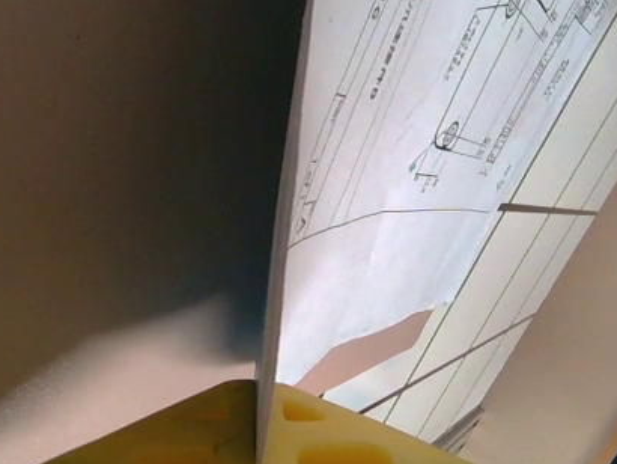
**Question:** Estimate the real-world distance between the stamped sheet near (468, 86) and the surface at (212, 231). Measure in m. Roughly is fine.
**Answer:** About 0.09 meters.

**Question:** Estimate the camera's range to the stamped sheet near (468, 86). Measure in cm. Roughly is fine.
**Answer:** About 16 centimeters.

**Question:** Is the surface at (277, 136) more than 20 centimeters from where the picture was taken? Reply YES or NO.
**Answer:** NO.

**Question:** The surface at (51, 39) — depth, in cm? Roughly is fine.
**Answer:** About 6 centimeters.

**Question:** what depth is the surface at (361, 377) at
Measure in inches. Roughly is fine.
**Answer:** About 9 inches.

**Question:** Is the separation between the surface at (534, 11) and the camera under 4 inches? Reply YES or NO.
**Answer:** NO.

